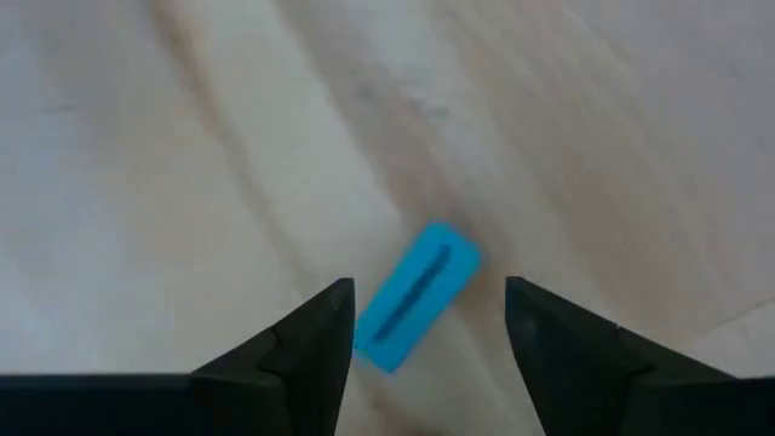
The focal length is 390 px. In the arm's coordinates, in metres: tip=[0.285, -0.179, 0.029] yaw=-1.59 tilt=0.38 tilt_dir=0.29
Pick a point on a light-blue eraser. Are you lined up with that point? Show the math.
Light-blue eraser: pixel (437, 267)
Where the gripper would land: (429, 279)
Gap right in the image: about 0.003 m
Gap up in the image: about 0.005 m
Image right, in the arm's axes = (cos(yaw), sin(yaw)) = (cos(-1.59), sin(-1.59)) = (-0.019, -1.000)
Image up, in the arm's axes = (-sin(yaw), cos(yaw)) = (1.000, -0.019)
Move = gap right * image right + gap up * image up = 0.003 * (-0.019, -1.000) + 0.005 * (1.000, -0.019) = (0.005, -0.003) m
Target = tip + move = (0.285, -0.179) + (0.005, -0.003) = (0.290, -0.182) m
Distance to move = sqrt(0.005^2 + (-0.003)^2) = 0.006 m
Lined up (within 0.02 m)? 0.006 < 0.02, so yes
